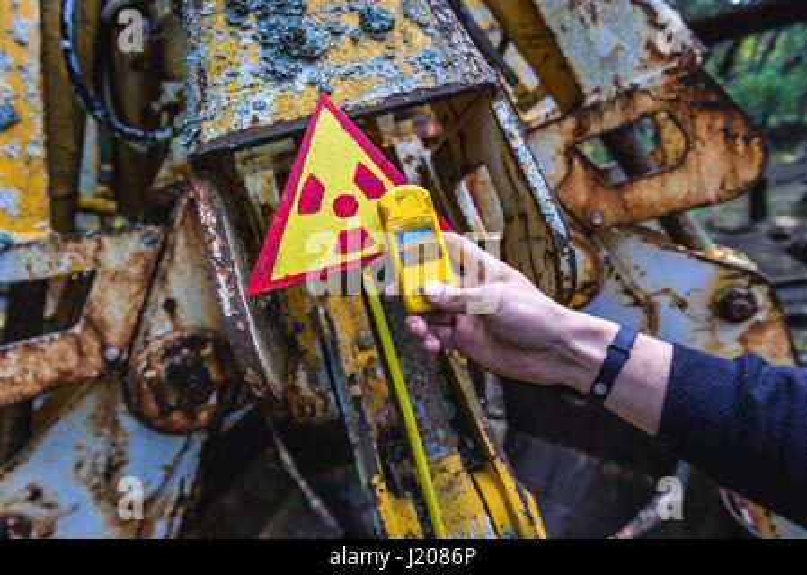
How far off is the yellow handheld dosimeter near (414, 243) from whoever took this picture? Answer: roughly 16.9 in
